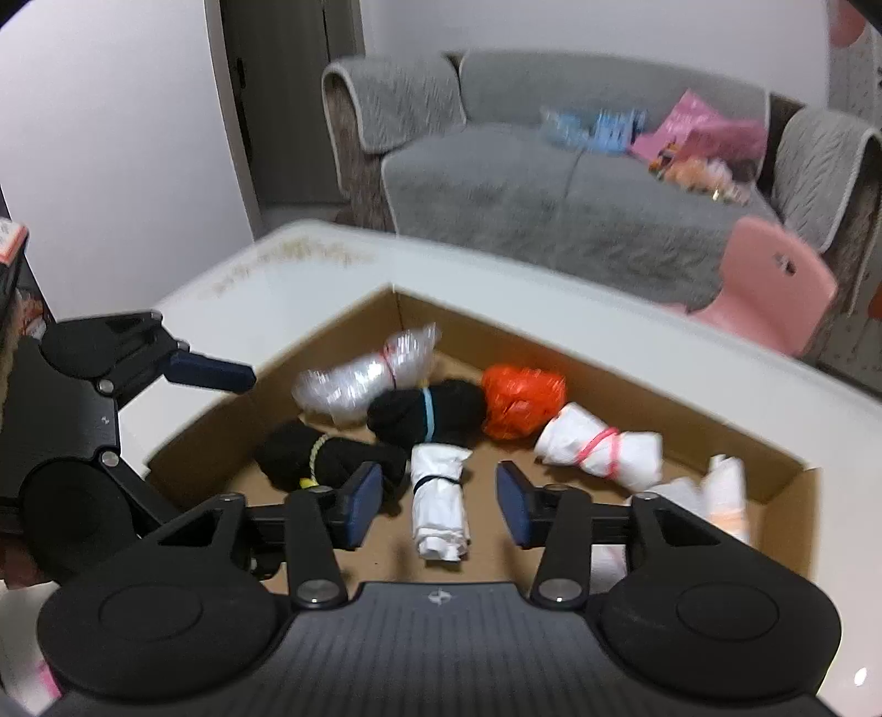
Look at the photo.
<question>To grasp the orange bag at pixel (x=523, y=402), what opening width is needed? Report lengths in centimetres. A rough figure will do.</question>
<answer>5 cm</answer>
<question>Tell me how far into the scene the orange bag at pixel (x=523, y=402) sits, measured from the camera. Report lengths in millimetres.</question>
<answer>227 mm</answer>
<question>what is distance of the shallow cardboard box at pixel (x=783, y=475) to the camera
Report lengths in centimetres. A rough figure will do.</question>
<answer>17 cm</answer>
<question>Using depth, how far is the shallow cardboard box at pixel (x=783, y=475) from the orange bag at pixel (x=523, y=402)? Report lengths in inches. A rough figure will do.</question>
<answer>7 in</answer>
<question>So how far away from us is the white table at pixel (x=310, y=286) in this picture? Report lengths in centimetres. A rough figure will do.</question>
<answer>42 cm</answer>
